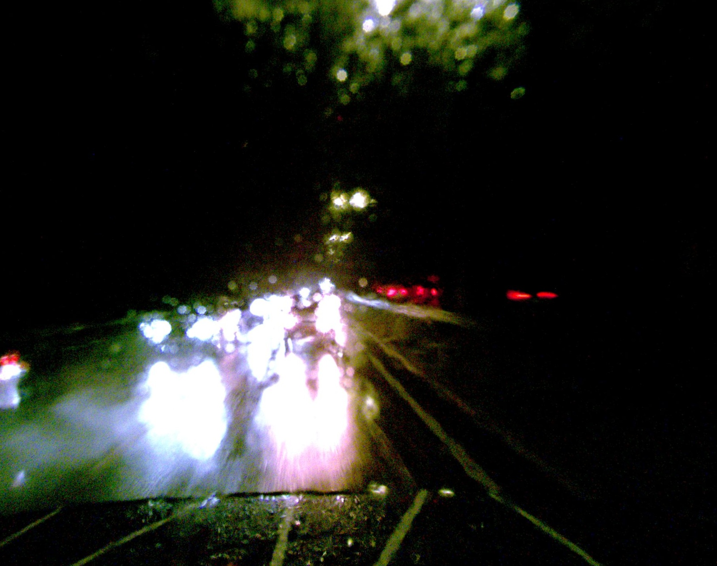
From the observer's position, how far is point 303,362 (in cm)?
1095

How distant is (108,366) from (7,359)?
23.4ft

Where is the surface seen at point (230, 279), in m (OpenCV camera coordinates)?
(-19.38, -0.58, 56.60)

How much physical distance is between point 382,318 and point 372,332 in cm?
375

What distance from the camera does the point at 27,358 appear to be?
287 centimetres

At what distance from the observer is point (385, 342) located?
1103cm

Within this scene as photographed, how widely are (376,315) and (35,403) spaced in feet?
56.0

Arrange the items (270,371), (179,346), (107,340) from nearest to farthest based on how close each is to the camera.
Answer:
1. (270,371)
2. (179,346)
3. (107,340)

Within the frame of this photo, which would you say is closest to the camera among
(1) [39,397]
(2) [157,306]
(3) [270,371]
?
(1) [39,397]

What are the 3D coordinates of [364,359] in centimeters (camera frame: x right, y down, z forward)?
(11, 177, 913)

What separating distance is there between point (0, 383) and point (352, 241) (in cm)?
3717

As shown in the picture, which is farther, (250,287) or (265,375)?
(250,287)

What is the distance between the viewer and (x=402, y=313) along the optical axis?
14.1 meters

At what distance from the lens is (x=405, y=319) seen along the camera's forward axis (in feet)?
46.5

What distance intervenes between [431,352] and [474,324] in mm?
1063

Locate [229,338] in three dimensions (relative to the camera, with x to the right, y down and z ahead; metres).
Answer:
(-4.04, 1.74, 11.70)

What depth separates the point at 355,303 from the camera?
103 ft

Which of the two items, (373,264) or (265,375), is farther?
(373,264)

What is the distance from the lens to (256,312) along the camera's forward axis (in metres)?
20.9

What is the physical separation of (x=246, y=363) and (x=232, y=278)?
50620 mm

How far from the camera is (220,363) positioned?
29.3ft

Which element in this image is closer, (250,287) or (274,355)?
(274,355)

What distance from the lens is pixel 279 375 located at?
7.62 metres
